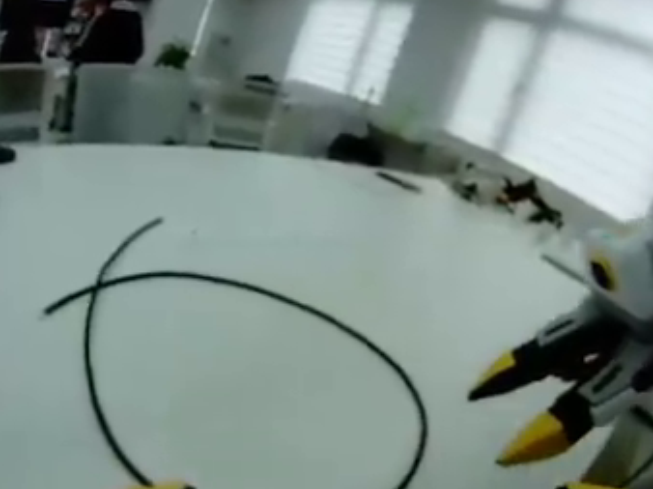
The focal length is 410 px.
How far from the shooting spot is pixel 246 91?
302.7 cm

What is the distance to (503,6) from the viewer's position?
244.7 cm

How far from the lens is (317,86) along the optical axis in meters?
3.941

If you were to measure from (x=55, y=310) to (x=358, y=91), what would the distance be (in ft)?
11.558

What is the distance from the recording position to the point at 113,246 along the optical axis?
529 mm

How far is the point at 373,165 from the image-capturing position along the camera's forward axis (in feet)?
5.832

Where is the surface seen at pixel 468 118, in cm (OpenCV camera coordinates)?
(99.6, -94.0, 275.0)

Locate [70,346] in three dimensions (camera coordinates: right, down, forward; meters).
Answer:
(-0.254, 0.088, 0.335)

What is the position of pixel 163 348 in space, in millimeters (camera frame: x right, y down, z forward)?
(-166, 99, 378)

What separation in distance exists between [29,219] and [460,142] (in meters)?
2.778

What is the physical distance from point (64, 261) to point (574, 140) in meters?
2.635

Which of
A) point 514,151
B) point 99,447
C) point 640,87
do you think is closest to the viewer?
point 99,447

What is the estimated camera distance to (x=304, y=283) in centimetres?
58.6

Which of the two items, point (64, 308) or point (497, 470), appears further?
point (64, 308)

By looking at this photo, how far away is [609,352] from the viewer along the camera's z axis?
0.240 meters

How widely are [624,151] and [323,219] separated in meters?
2.128

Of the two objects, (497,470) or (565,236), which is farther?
(565,236)

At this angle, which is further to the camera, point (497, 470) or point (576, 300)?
point (576, 300)

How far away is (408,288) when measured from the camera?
664 millimetres

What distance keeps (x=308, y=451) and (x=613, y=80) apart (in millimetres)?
2691

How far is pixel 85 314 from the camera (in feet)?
1.266

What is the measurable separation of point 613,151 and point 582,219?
483 mm

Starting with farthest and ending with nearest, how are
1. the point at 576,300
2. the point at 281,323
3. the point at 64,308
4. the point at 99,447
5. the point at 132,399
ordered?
the point at 576,300
the point at 281,323
the point at 64,308
the point at 132,399
the point at 99,447
